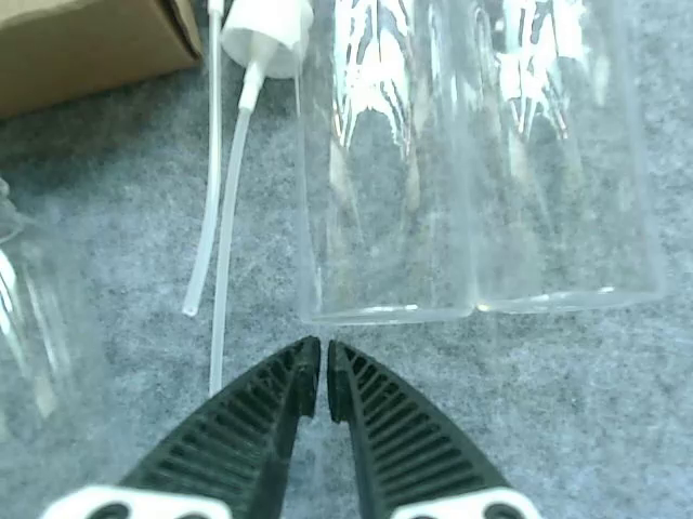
The actual distance between the spot at (258,341) and the spot at (360,425) is close to 52 millimetres.
The spot at (360,425) sits 95 millimetres from the camera.
From the viewpoint of this photo, the spot at (305,109) is 147 millimetres away.
